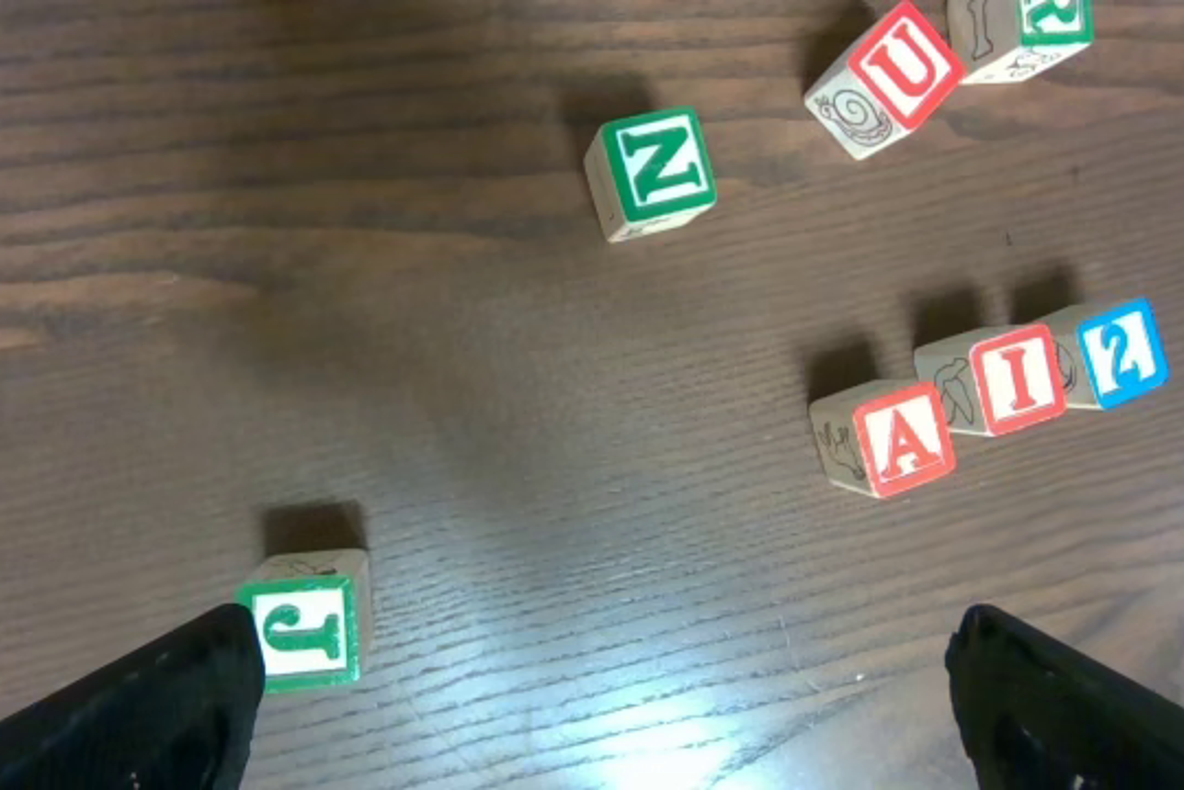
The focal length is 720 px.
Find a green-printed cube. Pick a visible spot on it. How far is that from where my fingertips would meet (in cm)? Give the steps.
Where the fingertips would meet: pixel (593, 649), depth ≈ 9.5 cm
Green-printed cube: pixel (303, 593), depth ≈ 18.8 cm
Forward = object depth - fingertip depth = 18.8 - 9.5 = 9.3 cm
Right of the fingertips ≈ -7.8 cm
Down from the fingertips ≈ 1.8 cm
Straight-line distance = sqrt(forward^2 + right^2 + down^2) = sqrt(9.3^2 + (-7.8)^2 + 1.8^2) = 12.3 cm
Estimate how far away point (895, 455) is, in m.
0.219
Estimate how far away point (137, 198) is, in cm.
20.6
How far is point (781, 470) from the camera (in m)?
0.245
